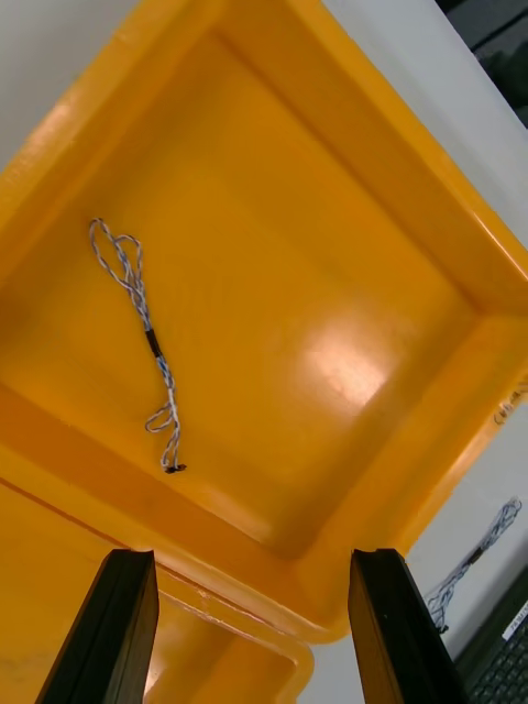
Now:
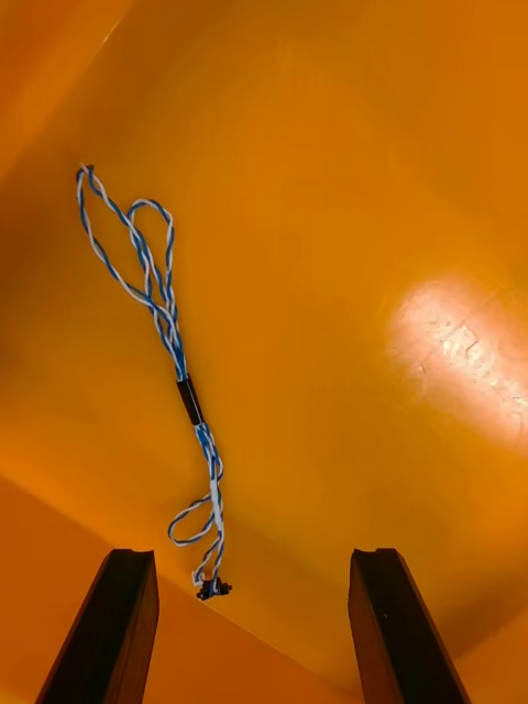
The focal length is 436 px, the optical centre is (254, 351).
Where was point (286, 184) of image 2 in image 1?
[196, 225]
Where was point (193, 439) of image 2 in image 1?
[156, 368]
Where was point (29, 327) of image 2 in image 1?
[61, 306]
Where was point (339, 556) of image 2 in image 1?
[249, 440]
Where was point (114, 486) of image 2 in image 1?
[110, 403]
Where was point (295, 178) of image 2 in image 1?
[200, 222]
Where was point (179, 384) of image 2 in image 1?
[147, 333]
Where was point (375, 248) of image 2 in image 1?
[244, 255]
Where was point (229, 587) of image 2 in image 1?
[184, 466]
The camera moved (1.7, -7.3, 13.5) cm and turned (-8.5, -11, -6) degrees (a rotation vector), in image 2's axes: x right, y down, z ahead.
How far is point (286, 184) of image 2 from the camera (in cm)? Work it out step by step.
Match in image 1: (196, 225)
Lens distortion: small
With the camera's turn undone = (196, 225) rotated by (8.5, 11, 6) degrees = (297, 151)
Shift in y = 151 − 184 = -33 px
Pixels from centre = 151 − 351 = -200 px
Depth = (focal length × move down − pixels from centre × move ahead) / shift = (436 × (-7.3) − (-200) × 13.5) / (-33) = (-3182.8 − (-2700)) / (-33) = -482.8 / (-33) = 14.6 cm
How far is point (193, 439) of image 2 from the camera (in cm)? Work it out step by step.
Match in image 1: (156, 368)
Lens distortion: small
With the camera's turn undone = (156, 368) rotated by (8.5, 11, 6) degrees = (243, 298)
Shift in y = 298 − 439 = -141 px
Pixels from centre = 298 − 351 = -53 px
Depth = (focal length × move down − pixels from centre × move ahead) / shift = (436 × (-7.3) − (-53) × 13.5) / (-141) = (-3182.8 − (-715.5)) / (-141) = -2467.3 / (-141) = 17.5 cm
